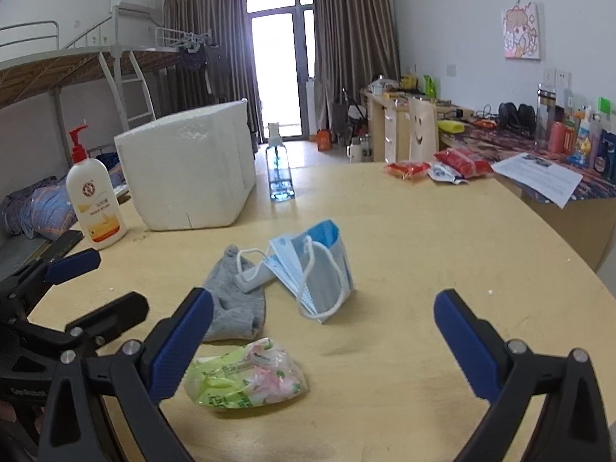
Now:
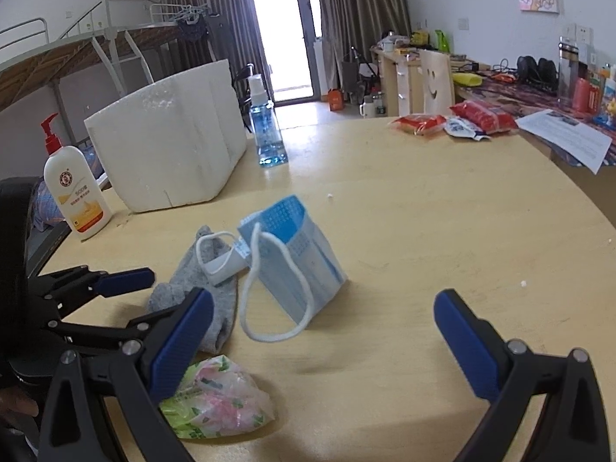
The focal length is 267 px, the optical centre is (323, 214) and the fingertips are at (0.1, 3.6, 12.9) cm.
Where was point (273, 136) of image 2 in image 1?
[282, 174]
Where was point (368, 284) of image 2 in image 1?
[371, 292]
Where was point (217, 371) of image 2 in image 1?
[263, 349]
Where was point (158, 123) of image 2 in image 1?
[190, 152]
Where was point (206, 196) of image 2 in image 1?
[225, 221]
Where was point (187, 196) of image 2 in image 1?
[207, 220]
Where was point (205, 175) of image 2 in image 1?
[227, 202]
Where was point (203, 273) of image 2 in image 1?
[234, 283]
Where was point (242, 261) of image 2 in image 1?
[270, 273]
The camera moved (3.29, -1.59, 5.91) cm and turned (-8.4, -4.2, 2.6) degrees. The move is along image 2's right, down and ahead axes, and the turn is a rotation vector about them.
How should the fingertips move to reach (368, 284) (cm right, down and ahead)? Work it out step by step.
In image 1: (371, 292)
Lens distortion: small
Corrected for the turn = (371, 292) rotated by (8.4, 4.2, -2.6) degrees = (392, 249)
Disparity in y = 249 - 284 = -35 px
Pixels from centre = 249 - 214 = 35 px
Depth = (focal length * move down - pixels from centre * move ahead) / disparity = (267 * (-1.59) - 35 * 5.91) / (-35) = (-424.53 - 206.85) / (-35) = -631.38 / (-35) = 18.0 cm
Right of the camera: about 3.1 cm
Down from the camera: about 5.0 cm
From the fingertips = (right, down, depth) - fingertips = (3.1, 5.0, 18.0) - (0.1, 3.6, 12.9) = (3.0, 1.4, 5.1) cm
Would the fingertips close on that exact spot? no
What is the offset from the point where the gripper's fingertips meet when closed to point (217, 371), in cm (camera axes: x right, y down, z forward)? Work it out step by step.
In image 1: (263, 349)
Lens distortion: too large to triangulate
Estimated depth: about 11.6 cm
Right of the camera: about -5.7 cm
Down from the camera: about 8.4 cm
From the fingertips = (right, down, depth) - fingertips = (-5.7, 8.4, 11.6) - (0.1, 3.6, 12.9) = (-5.8, 4.8, -1.3) cm
Would the fingertips close on that exact spot? no
